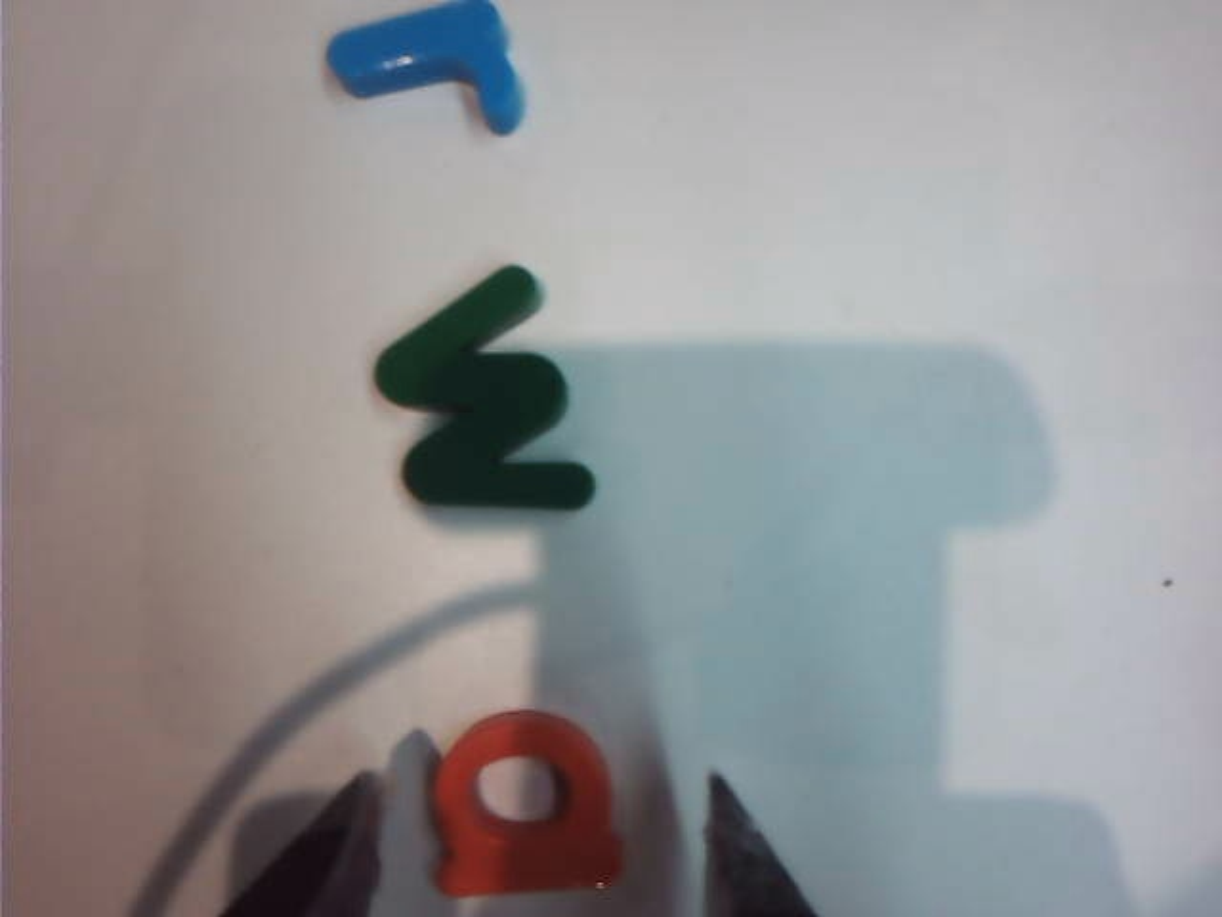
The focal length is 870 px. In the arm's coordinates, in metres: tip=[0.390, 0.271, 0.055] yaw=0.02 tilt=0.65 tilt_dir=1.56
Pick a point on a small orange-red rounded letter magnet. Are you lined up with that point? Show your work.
Small orange-red rounded letter magnet: pixel (499, 854)
Where the gripper would land if lowered straight down: (549, 761)
Offset right in the image: about -0.005 m
Offset up in the image: about -0.011 m
Image right, in the arm's axes = (cos(yaw), sin(yaw)) = (cos(0.02), sin(0.02)) = (1.000, 0.020)
Image up, in the arm's axes = (-sin(yaw), cos(yaw)) = (-0.020, 1.000)
Move = offset right * image right + offset up * image up = -0.005 * (1.000, 0.020) + (-0.011) * (-0.020, 1.000) = (-0.005, -0.011) m
Target = tip + move = (0.390, 0.271) + (-0.005, -0.011) = (0.385, 0.260) m
Length of the move = sqrt((-0.005)^2 + (-0.011)^2) = 0.012 m
Lined up (within 0.02 m)? 0.012 < 0.02, so yes
